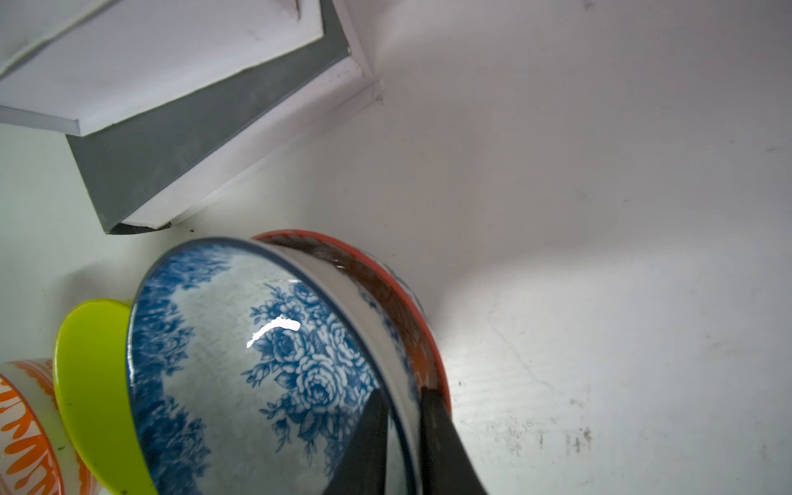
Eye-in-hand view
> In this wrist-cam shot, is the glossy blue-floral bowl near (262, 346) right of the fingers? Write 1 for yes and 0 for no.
0
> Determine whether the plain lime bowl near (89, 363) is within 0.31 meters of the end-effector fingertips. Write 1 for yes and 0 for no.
1
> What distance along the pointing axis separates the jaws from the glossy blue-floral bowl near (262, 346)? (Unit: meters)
Looks like 0.027 meters.
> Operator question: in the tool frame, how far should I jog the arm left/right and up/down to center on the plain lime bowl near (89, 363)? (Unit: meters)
Go 0.181 meters to the left and 0.042 meters down.
